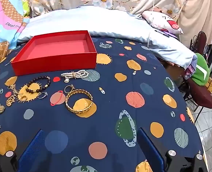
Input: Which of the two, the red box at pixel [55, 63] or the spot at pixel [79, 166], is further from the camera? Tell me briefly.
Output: It's the red box at pixel [55, 63].
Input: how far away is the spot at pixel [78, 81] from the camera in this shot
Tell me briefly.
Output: About 28 cm from the camera.
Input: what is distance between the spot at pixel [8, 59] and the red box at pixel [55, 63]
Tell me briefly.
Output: It's about 28 cm.
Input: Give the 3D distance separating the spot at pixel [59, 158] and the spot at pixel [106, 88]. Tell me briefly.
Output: Estimated: 18 cm.
